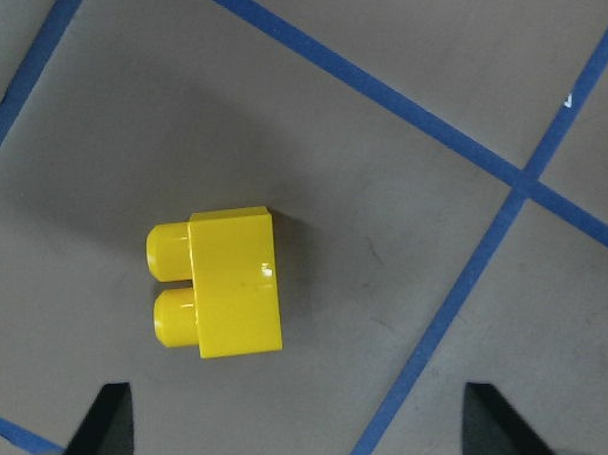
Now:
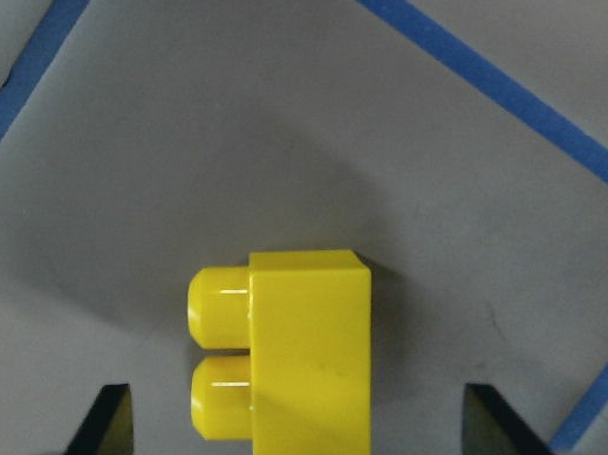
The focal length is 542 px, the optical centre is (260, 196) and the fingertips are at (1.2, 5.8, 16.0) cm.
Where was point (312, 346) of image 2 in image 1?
[236, 271]
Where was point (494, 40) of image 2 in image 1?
[357, 48]
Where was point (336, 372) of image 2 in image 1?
[253, 288]
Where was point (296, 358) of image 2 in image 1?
[226, 280]
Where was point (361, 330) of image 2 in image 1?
[269, 256]
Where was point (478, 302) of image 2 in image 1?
[360, 238]
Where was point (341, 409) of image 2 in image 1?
[259, 314]
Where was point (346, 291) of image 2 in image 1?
[256, 231]
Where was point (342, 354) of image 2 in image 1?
[257, 275]
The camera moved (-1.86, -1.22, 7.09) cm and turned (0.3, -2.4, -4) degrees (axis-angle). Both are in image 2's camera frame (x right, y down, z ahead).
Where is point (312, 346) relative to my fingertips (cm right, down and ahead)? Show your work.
Match in image 1: (236, 271)
Lens distortion: small
Corrected for the turn = (236, 271) rotated by (-0.3, 2.4, 4) degrees = (253, 273)
Disparity in y = 273 − 346 = -73 px
Pixels from centre = 273 − 196 = 77 px
Depth = (focal length × move down − pixels from centre × move ahead) / disparity = (542 × (-1.22) − 77 × 7.09) / (-73) = (-661.24 − 545.93) / (-73) = -1207.17 / (-73) = 16.5 cm
Right of the camera = (x − centre x) × depth / focal length = (312 − 260) × 16.5 / 542 = 1.6 cm
Down from the camera = (y − centre y) × depth / focal length = (346 − 196) × 16.5 / 542 = 4.6 cm
From the fingertips = (right, down, depth) − fingertips = (1.6, 4.6, 16.5) − (1.2, 5.8, 16.0) = (0.4, -1.2, 0.5) cm
Between the fingers? maybe
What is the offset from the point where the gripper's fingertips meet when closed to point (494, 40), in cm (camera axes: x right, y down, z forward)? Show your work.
Match in image 1: (357, 48)
Lens distortion: small
Corrected for the turn = (357, 48) rotated by (-0.3, 2.4, 4) degrees = (391, 58)
Disparity in x = 391 − 494 = -103 px
Pixels from centre = 391 − 260 = 131 px
Depth = (focal length × move right − pixels from centre × move ahead) / disparity = (542 × (-1.86) − 131 × 7.09) / (-103) = (-1008.12 − 928.79) / (-103) = -1936.91 / (-103) = 18.8 cm
Right of the camera = (x − centre x) × depth / focal length = (494 − 260) × 18.8 / 542 = 8.1 cm
Down from the camera = (y − centre y) × depth / focal length = (40 − 196) × 18.8 / 542 = -5.4 cm
From the fingertips = (right, down, depth) − fingertips = (8.1, -5.4, 18.8) − (1.2, 5.8, 16.0) = (6.9, -11.2, 2.8) cm
Between the fingers? no
